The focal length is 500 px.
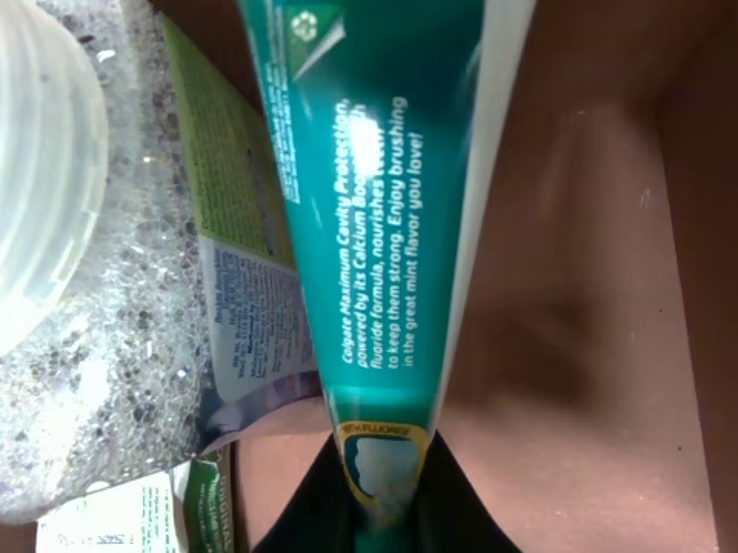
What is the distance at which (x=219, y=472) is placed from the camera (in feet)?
0.458

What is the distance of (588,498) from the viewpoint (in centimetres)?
12.9

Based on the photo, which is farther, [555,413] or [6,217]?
[555,413]

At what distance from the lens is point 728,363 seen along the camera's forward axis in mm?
111

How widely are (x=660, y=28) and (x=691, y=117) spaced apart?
0.085ft

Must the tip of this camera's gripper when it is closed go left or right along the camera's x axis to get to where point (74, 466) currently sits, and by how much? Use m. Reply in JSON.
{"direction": "left", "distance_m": 0.033}

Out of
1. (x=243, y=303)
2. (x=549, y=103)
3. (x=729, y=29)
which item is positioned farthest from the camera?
(x=549, y=103)

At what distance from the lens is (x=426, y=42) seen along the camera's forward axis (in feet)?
0.126

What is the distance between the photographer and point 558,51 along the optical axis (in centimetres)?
11.4

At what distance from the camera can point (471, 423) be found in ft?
0.456

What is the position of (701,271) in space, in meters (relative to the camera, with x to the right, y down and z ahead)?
(0.082, -0.001, 0.121)

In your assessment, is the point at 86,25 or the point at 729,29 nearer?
the point at 86,25

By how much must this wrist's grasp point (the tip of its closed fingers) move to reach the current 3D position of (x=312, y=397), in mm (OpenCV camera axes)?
(-11, -11, 2)

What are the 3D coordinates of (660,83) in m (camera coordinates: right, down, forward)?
(0.075, -0.050, 0.127)

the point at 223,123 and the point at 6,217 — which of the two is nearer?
the point at 6,217

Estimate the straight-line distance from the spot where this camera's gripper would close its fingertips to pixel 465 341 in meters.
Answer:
0.057

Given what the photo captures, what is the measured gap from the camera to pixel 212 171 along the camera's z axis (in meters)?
0.067

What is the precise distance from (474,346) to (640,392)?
0.145 ft

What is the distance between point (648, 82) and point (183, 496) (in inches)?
6.33

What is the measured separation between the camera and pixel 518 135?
14.5 cm

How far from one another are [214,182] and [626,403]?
0.386 feet

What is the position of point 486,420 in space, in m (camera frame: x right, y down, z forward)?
(0.033, 0.040, 0.138)

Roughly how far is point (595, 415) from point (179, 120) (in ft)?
0.401

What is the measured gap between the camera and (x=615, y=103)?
13.8 centimetres

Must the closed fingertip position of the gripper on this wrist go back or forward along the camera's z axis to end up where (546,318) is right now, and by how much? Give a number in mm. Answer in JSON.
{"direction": "forward", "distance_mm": 42}

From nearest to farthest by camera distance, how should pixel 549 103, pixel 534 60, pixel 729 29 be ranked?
1. pixel 729 29
2. pixel 534 60
3. pixel 549 103
